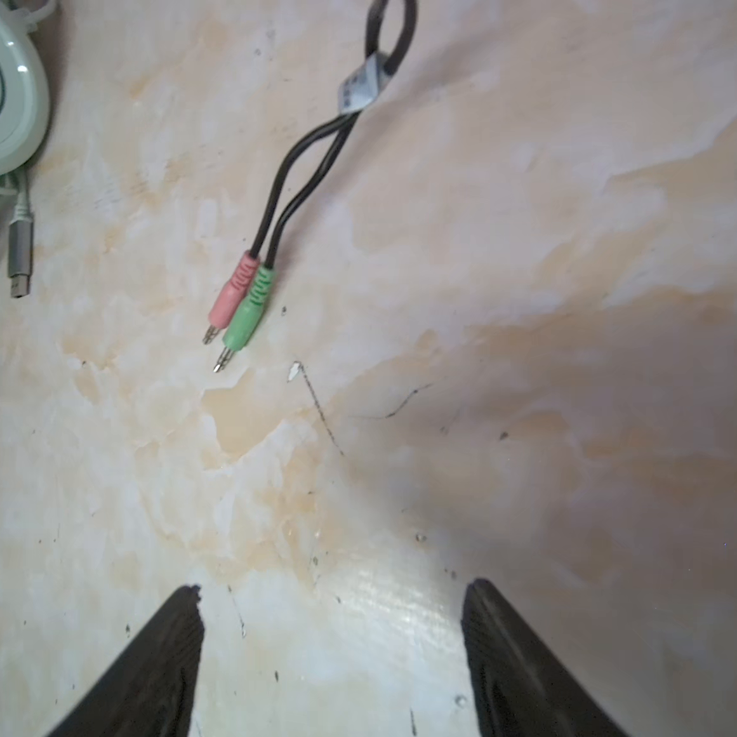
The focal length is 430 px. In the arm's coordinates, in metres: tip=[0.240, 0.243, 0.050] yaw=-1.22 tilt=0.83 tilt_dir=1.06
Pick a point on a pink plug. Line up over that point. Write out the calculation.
Pink plug: at (235, 287)
Spot straight below the gripper: (400, 558)
Offset right in the image ≈ -0.058 m
Offset up in the image ≈ 0.084 m
Image right, in the arm's axes = (cos(yaw), sin(yaw)) = (cos(-1.22), sin(-1.22)) = (0.344, -0.939)
Image up, in the arm's axes = (-sin(yaw), cos(yaw)) = (0.939, 0.344)
Move = offset right × image right + offset up × image up = -0.058 × (0.344, -0.939) + 0.084 × (0.939, 0.344) = (0.059, 0.083) m
Target = tip + move = (0.240, 0.243) + (0.059, 0.083) = (0.299, 0.326) m
Distance to move = √(0.059² + 0.083²) = 0.102 m
Lined up to begin with (within 0.02 m)? 0.102 ≥ 0.02, so no
